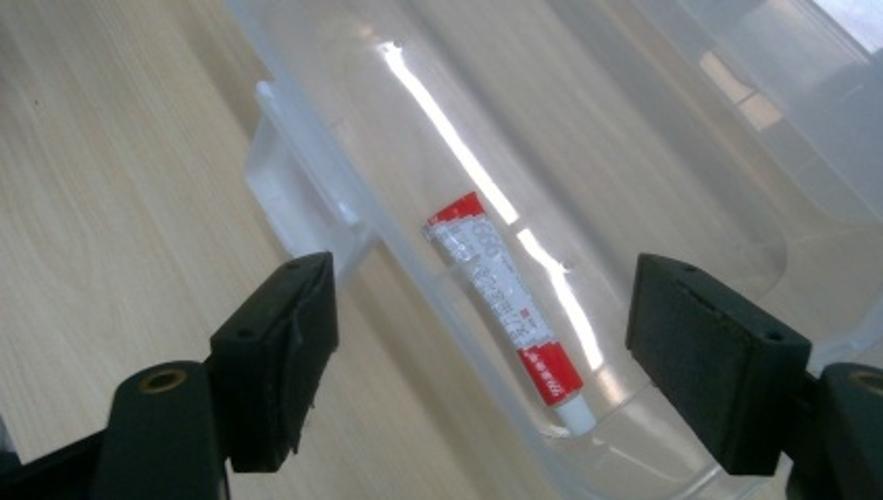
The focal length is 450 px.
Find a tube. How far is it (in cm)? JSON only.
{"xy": [461, 228], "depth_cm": 22.9}
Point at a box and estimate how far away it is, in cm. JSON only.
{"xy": [644, 130], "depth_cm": 25.5}
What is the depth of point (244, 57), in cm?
26.8
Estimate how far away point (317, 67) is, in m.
0.266
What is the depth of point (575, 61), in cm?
26.4
